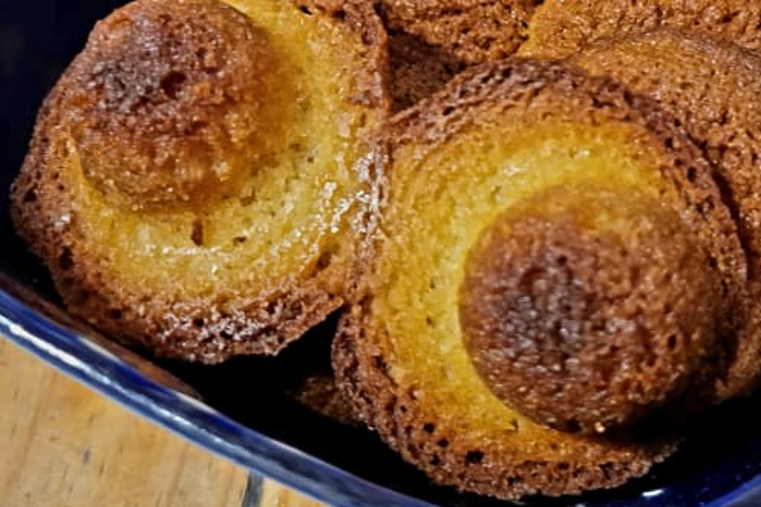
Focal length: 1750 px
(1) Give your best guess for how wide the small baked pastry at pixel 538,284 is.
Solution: Roughly 6.2 centimeters
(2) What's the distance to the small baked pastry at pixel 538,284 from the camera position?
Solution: Roughly 24.1 centimeters
